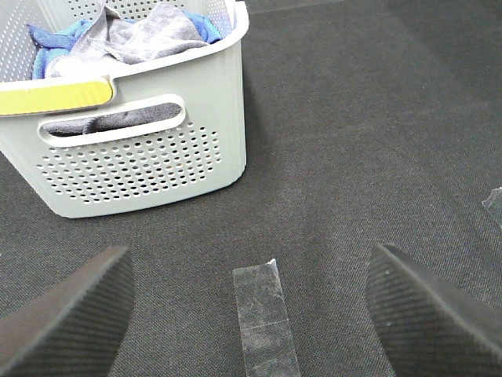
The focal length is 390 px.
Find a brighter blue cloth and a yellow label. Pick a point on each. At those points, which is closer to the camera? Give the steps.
Brighter blue cloth: pixel (55, 43), depth ≈ 51.6 cm
Yellow label: pixel (55, 96), depth ≈ 29.1 cm
Comparison: 29.1 < 51.6
Closer: yellow label
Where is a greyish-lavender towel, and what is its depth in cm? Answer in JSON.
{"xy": [145, 35], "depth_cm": 51.2}
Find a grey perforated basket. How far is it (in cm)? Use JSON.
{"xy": [142, 157], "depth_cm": 37.4}
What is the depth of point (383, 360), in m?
0.329
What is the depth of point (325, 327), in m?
0.349
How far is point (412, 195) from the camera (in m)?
0.437
